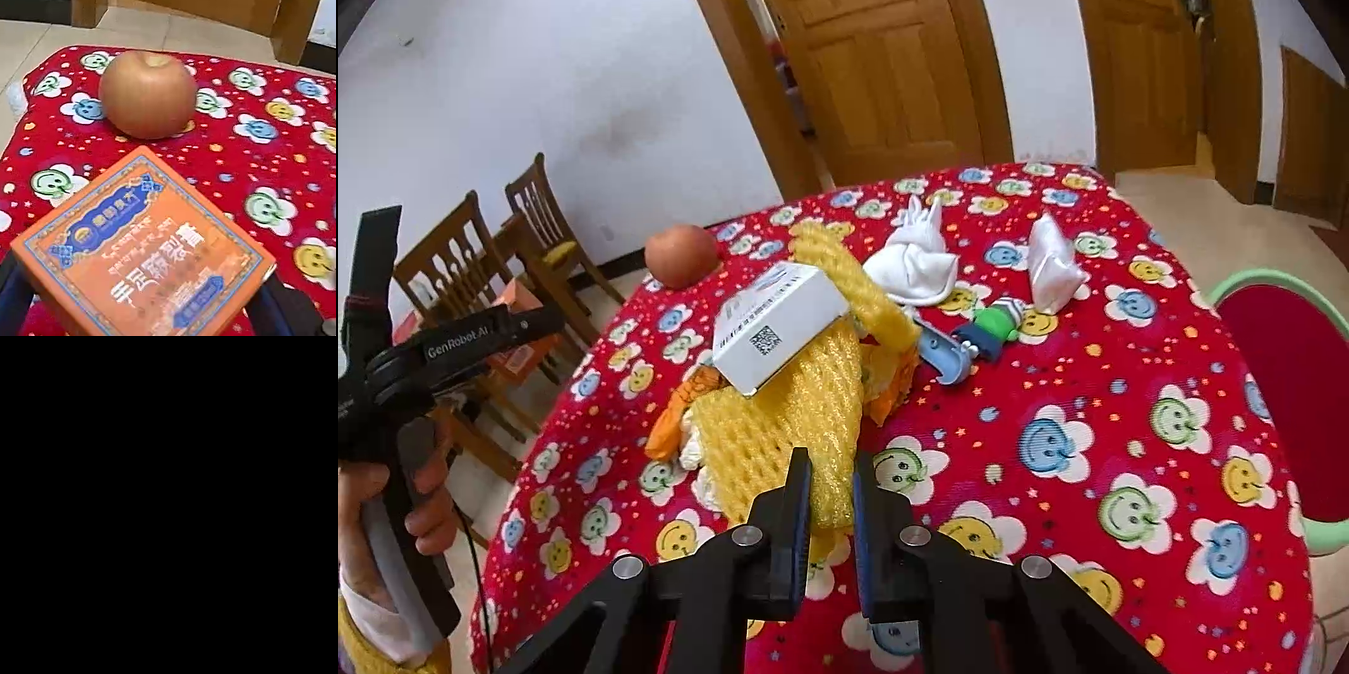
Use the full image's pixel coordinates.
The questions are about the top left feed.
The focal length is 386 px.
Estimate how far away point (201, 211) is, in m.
0.093
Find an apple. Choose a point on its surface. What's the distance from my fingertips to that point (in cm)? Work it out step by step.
Where the fingertips would meet: pixel (139, 255), depth ~ 13.1 cm
Apple: pixel (147, 94), depth ~ 27.2 cm
Ahead = object depth - fingertip depth = 27.2 - 13.1 = 14.1 cm
Right of the fingertips ~ 0.5 cm
Down from the fingertips ~ -7.8 cm
Straight-line distance = sqrt(ahead**2 + right**2 + down**2) = sqrt(14.1**2 + 0.5**2 + (-7.8)**2) = 16.1 cm
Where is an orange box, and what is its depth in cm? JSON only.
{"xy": [143, 270], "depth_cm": 8.2}
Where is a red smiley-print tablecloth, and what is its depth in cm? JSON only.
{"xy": [283, 141], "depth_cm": 31.3}
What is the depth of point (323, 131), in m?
0.328
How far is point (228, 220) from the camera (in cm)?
9.2
